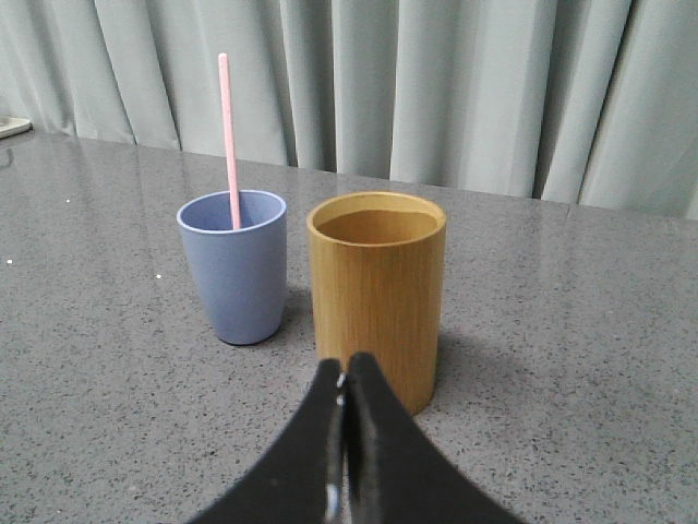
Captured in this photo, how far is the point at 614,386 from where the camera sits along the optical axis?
0.37 m

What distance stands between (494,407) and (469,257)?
8.25 inches

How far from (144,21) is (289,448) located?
854mm

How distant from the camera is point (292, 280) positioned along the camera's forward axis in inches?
19.97

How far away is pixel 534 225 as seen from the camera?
59.9cm

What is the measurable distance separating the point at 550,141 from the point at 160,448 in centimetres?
54.2

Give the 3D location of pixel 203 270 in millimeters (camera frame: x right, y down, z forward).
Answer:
(-100, 15, 380)

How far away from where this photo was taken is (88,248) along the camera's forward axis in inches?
22.62

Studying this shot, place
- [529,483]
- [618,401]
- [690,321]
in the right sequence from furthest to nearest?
1. [690,321]
2. [618,401]
3. [529,483]

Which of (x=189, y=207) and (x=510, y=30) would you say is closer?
(x=189, y=207)

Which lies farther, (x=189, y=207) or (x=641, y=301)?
(x=641, y=301)

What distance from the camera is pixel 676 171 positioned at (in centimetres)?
60.9

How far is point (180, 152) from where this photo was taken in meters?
0.87

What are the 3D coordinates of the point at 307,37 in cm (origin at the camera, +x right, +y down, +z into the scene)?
(-5.1, -28.2, 72.0)

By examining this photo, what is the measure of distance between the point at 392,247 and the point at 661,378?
0.761 feet

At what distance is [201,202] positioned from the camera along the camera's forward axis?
1.358 feet

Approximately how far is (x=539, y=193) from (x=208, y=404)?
49.3 cm

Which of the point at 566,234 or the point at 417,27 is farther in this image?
the point at 417,27

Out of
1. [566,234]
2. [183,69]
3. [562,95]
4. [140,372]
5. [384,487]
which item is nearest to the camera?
[384,487]

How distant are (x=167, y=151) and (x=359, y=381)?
2.799 ft

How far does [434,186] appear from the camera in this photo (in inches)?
28.07

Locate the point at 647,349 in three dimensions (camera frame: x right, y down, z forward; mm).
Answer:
(225, 75, 404)

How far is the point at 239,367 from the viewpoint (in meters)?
0.40
